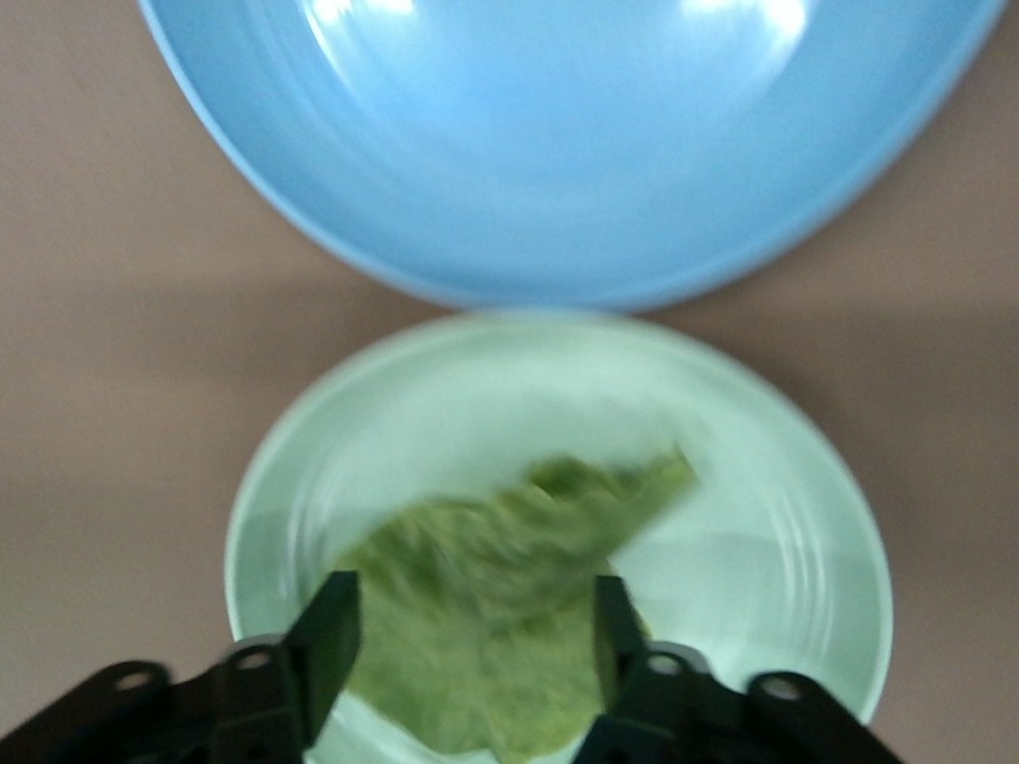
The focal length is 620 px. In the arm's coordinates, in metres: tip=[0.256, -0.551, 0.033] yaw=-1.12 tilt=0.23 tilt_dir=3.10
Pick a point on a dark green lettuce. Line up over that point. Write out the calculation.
Dark green lettuce: at (510, 549)
Where the gripper would land: (490, 567)
Gap right in the image ≈ 0.006 m
Gap up in the image ≈ 0.006 m
Image right, in the arm's axes = (cos(yaw), sin(yaw)) = (cos(-1.12), sin(-1.12)) = (0.436, -0.900)
Image up, in the arm's axes = (-sin(yaw), cos(yaw)) = (0.900, 0.436)
Move = gap right × image right + gap up × image up = 0.006 × (0.436, -0.900) + 0.006 × (0.900, 0.436) = (0.008, -0.003) m
Target = tip + move = (0.256, -0.551) + (0.008, -0.003) = (0.264, -0.554) m
Length of the move = √(0.008² + (-0.003)²) = 0.009 m
Lined up before moving (within 0.02 m)? 0.009 < 0.02, so yes
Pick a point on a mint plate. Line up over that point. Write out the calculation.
Mint plate: at (796, 526)
Where the gripper would land: (490, 567)
Gap right in the image ≈ 0.091 m
Gap up in the image ≈ 0.014 m
Image right, in the arm's axes = (cos(yaw), sin(yaw)) = (cos(-1.12), sin(-1.12)) = (0.436, -0.900)
Image up, in the arm's axes = (-sin(yaw), cos(yaw)) = (0.900, 0.436)
Move = gap right × image right + gap up × image up = 0.091 × (0.436, -0.900) + 0.014 × (0.900, 0.436) = (0.052, -0.076) m
Target = tip + move = (0.256, -0.551) + (0.052, -0.076) = (0.308, -0.627) m
Length of the move = √(0.052² + (-0.076)²) = 0.092 m
Lined up before moving (within 0.02 m)? 0.092 ≥ 0.02, so no
